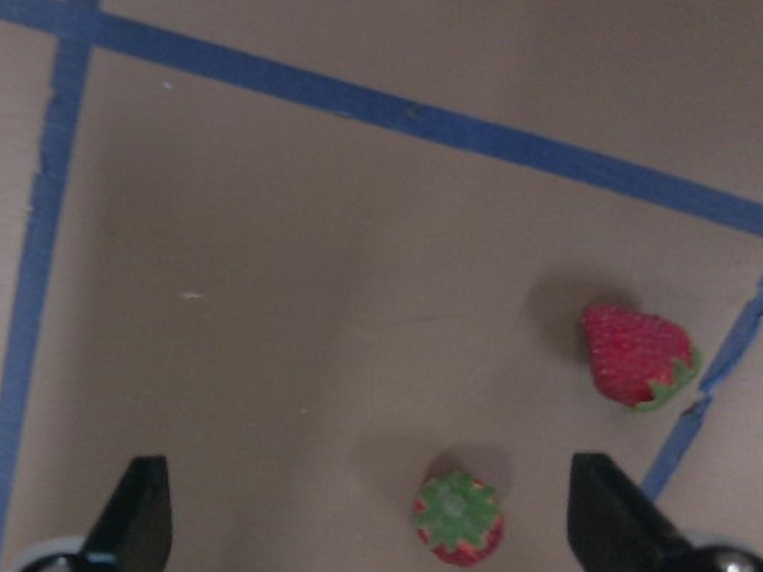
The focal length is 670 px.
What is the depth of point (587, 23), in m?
0.193
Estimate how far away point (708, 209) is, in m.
0.215
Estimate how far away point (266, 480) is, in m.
0.248
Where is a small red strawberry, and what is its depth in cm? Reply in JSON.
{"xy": [644, 357], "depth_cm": 20.5}
